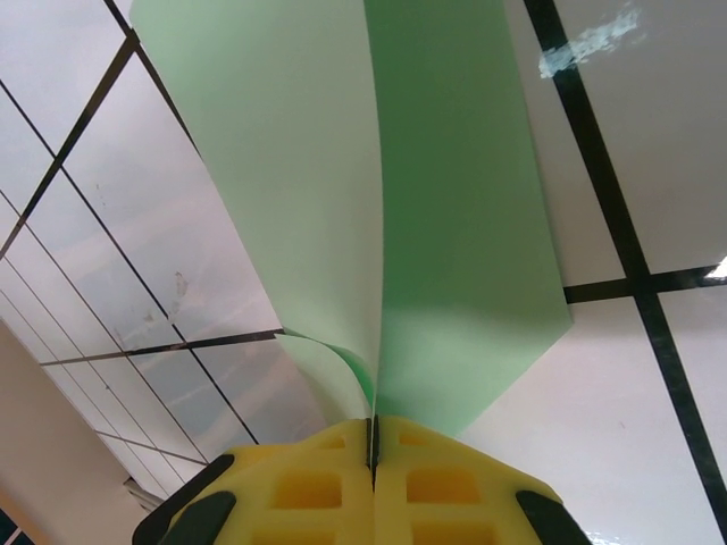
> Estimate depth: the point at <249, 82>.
Around 10.9 centimeters.
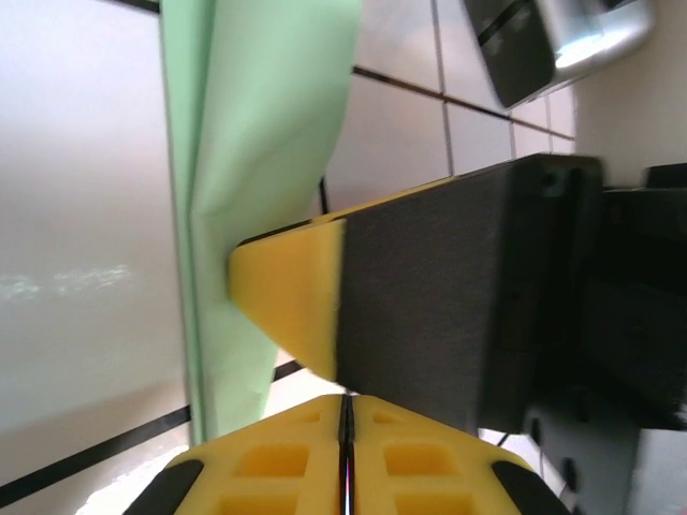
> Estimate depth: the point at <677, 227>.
Around 7.8 centimeters.
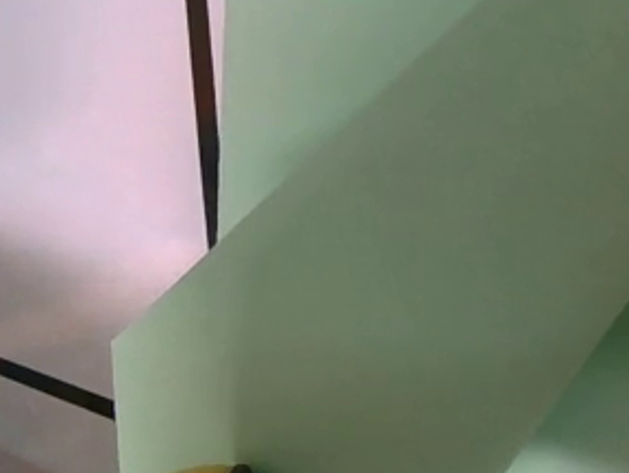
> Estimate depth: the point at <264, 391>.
Around 10.6 centimeters.
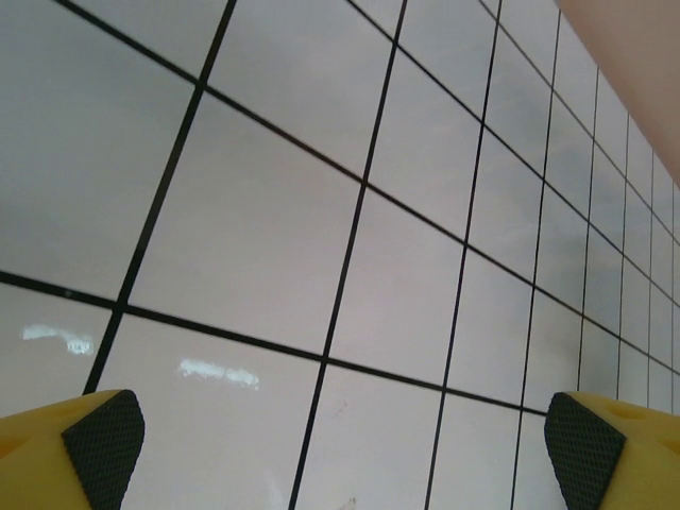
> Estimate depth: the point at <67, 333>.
Around 14.5 centimeters.
